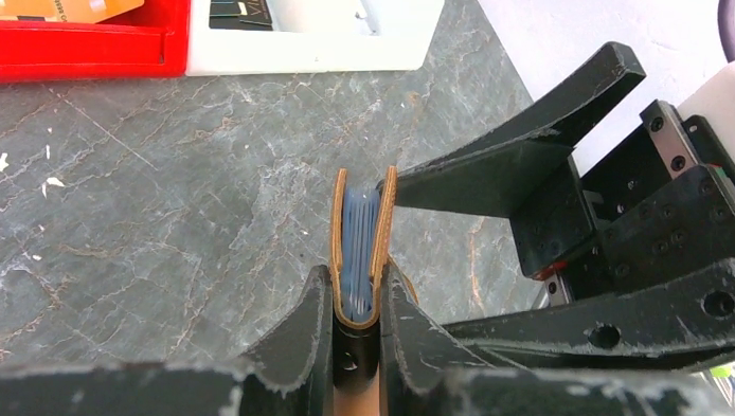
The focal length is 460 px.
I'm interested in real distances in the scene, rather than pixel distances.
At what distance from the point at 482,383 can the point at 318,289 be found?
0.284ft

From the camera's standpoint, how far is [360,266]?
0.422 feet

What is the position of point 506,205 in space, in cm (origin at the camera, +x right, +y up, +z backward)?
(7.2, 0.1, -23.9)

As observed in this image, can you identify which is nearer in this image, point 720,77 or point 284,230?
point 720,77

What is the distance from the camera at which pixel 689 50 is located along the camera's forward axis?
56.7 cm

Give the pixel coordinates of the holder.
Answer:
[338,230]

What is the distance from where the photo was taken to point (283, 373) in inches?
2.73

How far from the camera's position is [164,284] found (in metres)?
0.267

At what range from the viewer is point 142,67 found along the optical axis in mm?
264

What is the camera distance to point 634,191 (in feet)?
0.633

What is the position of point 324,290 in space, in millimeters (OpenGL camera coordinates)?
(-11, -21, -117)

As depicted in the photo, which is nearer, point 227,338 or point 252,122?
point 227,338

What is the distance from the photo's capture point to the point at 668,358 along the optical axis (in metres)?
0.136

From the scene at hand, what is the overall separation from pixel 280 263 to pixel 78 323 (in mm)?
126

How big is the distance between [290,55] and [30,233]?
0.199 meters

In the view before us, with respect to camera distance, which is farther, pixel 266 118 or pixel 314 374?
pixel 266 118

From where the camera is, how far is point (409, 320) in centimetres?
9.7

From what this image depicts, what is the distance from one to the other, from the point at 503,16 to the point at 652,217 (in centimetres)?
58.1
